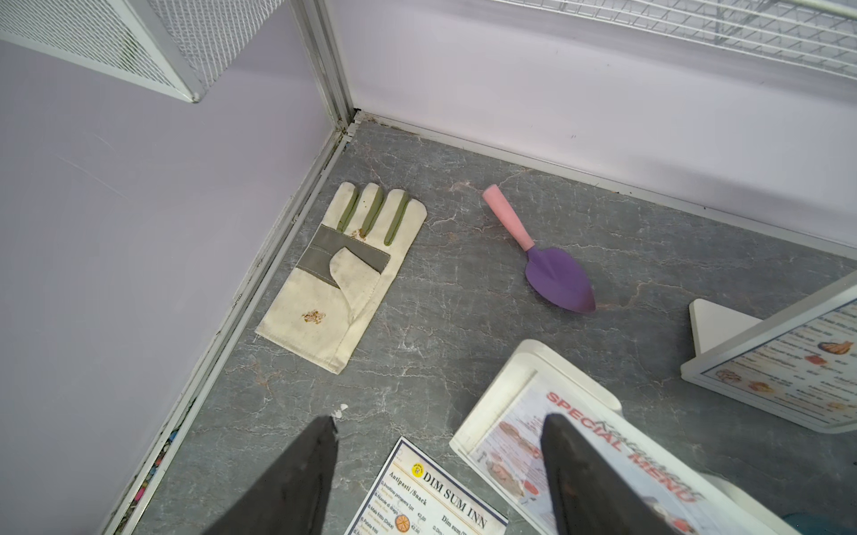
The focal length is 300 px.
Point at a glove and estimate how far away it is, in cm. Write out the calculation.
Location: (322, 309)
Endpoints: (297, 354), (384, 198)
Apparent size = sqrt((384 - 297)**2 + (354 - 198)**2) = 179 px
True size ~ 23.9 cm
Depth = focal length * true size / apparent size = 300 * 23.9 / 179 = 40.1 cm
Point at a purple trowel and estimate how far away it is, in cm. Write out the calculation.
Location: (558, 277)
Endpoints: (498, 218), (591, 311)
Apparent size = sqrt((591 - 498)**2 + (311 - 218)**2) = 132 px
True size ~ 17.2 cm
Depth = focal length * true size / apparent size = 300 * 17.2 / 132 = 39.1 cm
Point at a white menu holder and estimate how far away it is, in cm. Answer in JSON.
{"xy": [781, 363], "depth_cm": 30.8}
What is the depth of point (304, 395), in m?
0.371
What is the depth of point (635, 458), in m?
0.170
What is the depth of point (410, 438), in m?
0.352
